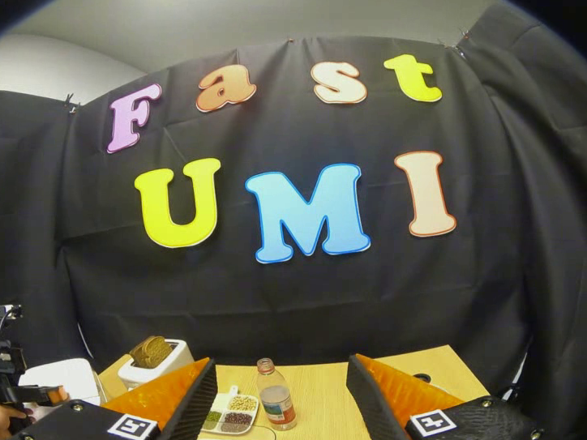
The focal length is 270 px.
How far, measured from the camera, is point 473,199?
2.299 feet

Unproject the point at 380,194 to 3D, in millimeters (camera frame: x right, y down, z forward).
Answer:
(259, -92, 747)

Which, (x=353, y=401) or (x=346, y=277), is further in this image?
(x=346, y=277)

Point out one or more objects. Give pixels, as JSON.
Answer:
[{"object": "pale grey wall", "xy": [277, 3]}]

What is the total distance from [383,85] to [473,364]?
1155 millimetres

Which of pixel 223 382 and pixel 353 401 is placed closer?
pixel 353 401

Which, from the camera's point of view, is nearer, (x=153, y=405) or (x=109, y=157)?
(x=153, y=405)

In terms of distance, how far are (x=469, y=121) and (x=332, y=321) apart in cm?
92.3

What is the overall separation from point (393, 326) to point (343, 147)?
2.119ft

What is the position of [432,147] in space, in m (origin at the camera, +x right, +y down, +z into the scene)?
(0.454, -0.281, 0.743)

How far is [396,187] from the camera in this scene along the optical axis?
0.744 metres

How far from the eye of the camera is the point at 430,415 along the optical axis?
56 mm

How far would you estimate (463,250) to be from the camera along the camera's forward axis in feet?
2.265

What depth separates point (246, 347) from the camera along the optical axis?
737 mm

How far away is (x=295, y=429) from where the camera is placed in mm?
376

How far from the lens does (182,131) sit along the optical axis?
811mm

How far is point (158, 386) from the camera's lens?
0.086m

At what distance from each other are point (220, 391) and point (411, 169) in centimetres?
91.7
